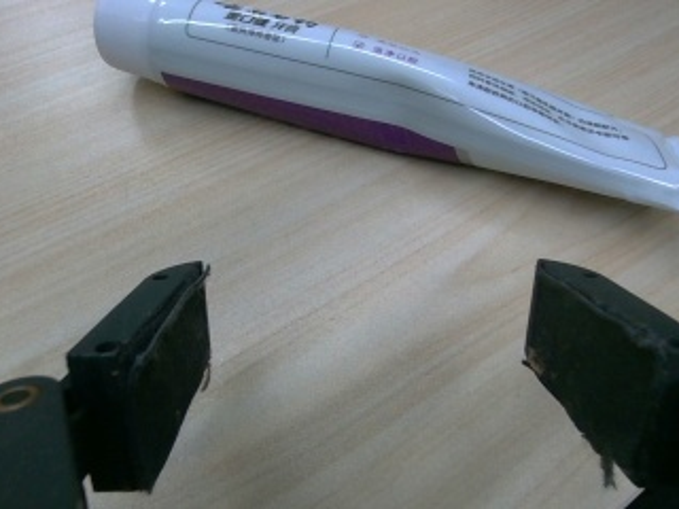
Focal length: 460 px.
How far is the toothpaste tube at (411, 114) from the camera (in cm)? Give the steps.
Physical size ≈ 3.2 cm
Edges: (401, 153), (429, 53)
Apparent size = √((429 − 401)² + (153 − 53)²) = 104 px
Distance = focal length × physical size / apparent size = 460 × 3.2 / 104 = 14.2 cm
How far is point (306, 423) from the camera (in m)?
0.116
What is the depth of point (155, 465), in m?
0.068
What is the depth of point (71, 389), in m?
0.062
